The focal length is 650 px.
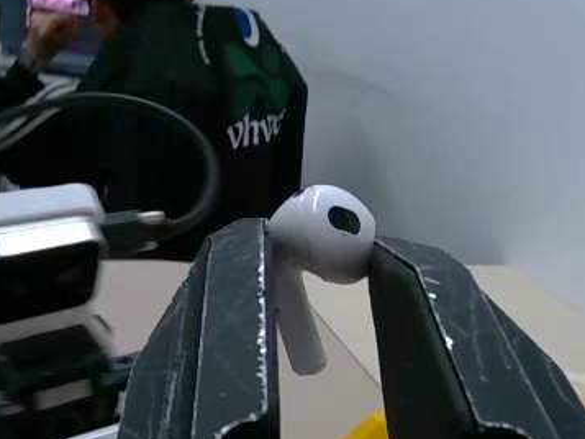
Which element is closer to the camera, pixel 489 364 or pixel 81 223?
pixel 489 364

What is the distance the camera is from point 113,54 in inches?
39.02

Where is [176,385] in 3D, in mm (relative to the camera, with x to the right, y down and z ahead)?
(-11, 16, 62)

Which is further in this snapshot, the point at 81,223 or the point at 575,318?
the point at 575,318

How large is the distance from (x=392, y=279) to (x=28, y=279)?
0.158 meters

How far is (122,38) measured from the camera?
0.991 metres

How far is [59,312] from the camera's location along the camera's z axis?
0.732ft

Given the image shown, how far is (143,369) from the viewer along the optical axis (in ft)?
0.212

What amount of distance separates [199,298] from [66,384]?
16.8 centimetres

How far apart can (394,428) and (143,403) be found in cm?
3.5

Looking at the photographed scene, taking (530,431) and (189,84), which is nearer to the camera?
(530,431)

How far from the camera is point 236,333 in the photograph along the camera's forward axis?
2.63 inches

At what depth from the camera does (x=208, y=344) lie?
0.065 m

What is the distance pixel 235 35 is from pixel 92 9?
0.244 metres

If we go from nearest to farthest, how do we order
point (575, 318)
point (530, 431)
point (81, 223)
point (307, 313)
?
point (530, 431), point (307, 313), point (81, 223), point (575, 318)

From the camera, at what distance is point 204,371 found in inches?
2.47

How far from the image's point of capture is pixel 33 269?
0.206 metres

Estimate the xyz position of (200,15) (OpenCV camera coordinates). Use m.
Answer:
(-0.143, -0.321, 1.010)

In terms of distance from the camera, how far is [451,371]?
0.215 feet

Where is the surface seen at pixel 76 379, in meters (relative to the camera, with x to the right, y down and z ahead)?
(-0.075, 0.055, 0.223)

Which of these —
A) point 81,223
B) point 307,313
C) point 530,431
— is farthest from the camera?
point 81,223

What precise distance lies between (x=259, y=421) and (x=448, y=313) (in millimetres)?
25
